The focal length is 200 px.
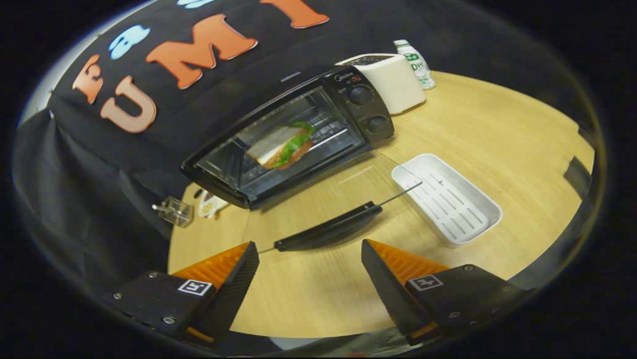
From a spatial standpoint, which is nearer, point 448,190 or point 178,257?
point 448,190

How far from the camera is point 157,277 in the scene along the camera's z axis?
6.5 centimetres

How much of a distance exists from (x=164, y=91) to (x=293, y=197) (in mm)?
690

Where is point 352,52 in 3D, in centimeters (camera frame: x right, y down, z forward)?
(13.6, -54.8, 62.2)

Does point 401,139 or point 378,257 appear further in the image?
point 401,139

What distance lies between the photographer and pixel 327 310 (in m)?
0.216

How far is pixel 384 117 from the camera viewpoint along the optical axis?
12.60 inches

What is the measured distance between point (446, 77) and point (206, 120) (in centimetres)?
85.8

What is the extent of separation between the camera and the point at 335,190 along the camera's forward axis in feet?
1.189

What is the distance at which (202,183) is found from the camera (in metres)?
0.335

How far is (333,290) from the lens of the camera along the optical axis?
23.5cm

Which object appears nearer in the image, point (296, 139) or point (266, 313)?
point (266, 313)

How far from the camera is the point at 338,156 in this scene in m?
0.371

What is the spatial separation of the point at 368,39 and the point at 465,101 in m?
0.511

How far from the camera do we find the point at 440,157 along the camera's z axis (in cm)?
29.3

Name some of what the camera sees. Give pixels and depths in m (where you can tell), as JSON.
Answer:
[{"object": "sandwich", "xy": [283, 145], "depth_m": 0.355}, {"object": "black toaster oven", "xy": [358, 106], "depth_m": 0.298}, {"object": "cream appliance", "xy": [395, 81], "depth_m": 0.361}, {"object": "round wooden table", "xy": [501, 130]}, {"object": "empty white tray", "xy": [473, 217], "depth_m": 0.203}, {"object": "small bottle", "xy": [415, 63], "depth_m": 0.407}]

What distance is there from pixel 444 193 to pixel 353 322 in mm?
231

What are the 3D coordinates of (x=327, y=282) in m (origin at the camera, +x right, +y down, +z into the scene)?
(0.014, 0.164, 0.248)
